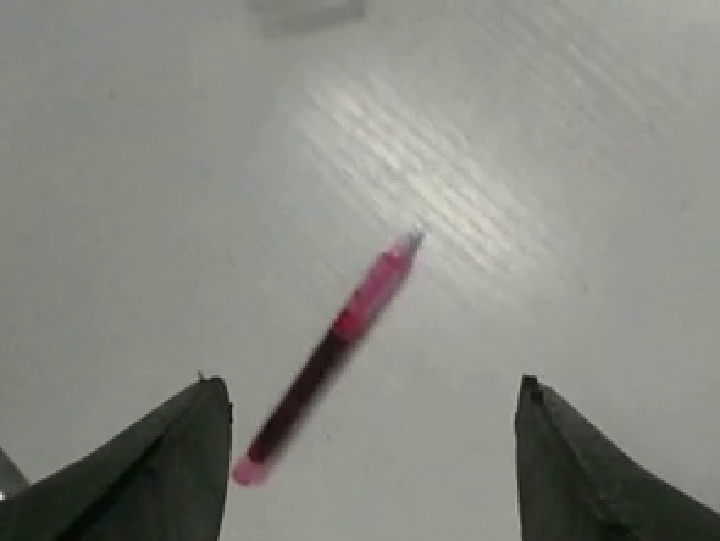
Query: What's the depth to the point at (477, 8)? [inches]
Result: approx. 12.3 inches
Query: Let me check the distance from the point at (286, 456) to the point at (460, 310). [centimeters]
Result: approx. 9.4 centimeters
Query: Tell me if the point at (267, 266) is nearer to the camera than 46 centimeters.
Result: yes
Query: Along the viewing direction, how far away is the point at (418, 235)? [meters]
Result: approx. 0.331 meters
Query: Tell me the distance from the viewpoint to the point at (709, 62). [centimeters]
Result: approx. 28.2 centimeters
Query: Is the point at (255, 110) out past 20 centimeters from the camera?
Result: yes
